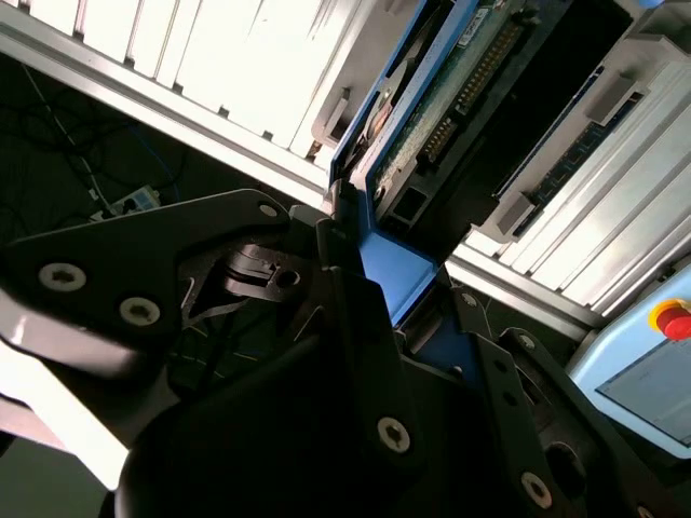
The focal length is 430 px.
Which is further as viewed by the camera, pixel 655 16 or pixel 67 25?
pixel 67 25

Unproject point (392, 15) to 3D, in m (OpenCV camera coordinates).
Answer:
(0.035, -0.175, 0.306)

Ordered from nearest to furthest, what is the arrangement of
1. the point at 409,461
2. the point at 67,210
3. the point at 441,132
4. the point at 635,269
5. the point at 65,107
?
1. the point at 409,461
2. the point at 441,132
3. the point at 635,269
4. the point at 65,107
5. the point at 67,210

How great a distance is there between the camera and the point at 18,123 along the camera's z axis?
3.932 feet

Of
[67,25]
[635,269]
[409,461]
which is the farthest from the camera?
[635,269]

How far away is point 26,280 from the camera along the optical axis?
2.49 inches

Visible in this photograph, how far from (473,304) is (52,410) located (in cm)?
10.4

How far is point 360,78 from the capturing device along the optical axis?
329 mm

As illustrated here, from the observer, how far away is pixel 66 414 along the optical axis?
6.5 cm

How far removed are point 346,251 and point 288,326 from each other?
0.024m

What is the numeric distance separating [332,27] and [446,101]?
0.238 m

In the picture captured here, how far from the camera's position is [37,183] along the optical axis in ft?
4.203

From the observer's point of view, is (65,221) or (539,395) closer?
(539,395)

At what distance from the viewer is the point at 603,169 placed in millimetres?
366

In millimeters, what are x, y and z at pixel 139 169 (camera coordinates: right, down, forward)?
(-607, -259, 1261)

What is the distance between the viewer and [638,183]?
371 mm

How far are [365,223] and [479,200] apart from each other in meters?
0.034

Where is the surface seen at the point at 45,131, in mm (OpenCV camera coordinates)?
(-854, -361, 1209)

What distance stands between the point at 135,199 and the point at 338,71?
1.157m

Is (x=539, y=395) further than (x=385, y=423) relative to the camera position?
Yes

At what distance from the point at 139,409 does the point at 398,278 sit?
82mm

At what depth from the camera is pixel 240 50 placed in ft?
1.075

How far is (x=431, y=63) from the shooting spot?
0.146 m
